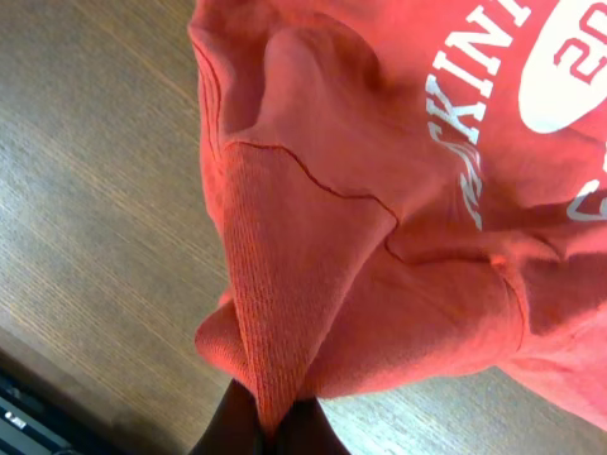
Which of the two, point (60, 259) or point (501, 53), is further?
point (60, 259)

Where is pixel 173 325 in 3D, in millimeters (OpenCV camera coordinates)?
(-85, 64, 265)

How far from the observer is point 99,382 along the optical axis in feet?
0.879

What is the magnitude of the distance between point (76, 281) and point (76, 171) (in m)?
0.071

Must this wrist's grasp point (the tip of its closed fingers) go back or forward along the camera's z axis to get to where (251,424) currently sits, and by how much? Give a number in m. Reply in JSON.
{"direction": "back", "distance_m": 0.032}

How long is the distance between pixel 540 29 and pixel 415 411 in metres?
0.246

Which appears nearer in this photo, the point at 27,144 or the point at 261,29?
the point at 261,29

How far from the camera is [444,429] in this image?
0.969 feet

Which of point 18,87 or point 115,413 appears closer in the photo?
point 18,87

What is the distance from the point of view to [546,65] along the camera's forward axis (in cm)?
22.4

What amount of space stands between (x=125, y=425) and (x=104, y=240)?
13.2 cm

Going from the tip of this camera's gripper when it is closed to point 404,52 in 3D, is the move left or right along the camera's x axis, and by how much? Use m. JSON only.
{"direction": "right", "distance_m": 0.061}

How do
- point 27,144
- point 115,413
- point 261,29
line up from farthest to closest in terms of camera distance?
point 115,413 → point 27,144 → point 261,29

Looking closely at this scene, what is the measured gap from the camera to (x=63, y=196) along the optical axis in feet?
0.798

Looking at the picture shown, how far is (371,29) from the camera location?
219 mm

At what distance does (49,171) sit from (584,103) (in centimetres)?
30.7

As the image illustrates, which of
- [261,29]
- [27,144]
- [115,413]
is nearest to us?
[261,29]

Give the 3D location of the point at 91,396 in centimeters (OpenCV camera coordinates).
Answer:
(-14.5, 11.6, 27.0)

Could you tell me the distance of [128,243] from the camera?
0.252m

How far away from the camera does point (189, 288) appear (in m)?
0.261

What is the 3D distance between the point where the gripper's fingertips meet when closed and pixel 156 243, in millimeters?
182

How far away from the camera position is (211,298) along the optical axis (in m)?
0.263

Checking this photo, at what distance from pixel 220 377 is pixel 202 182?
0.132 metres

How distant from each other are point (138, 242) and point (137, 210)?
20 mm

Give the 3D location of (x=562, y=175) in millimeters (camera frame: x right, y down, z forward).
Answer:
(141, -29, 234)

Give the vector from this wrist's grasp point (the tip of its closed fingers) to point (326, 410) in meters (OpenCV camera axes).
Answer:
(0.023, 0.093, 0.190)

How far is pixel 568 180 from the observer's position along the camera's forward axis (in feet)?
0.770
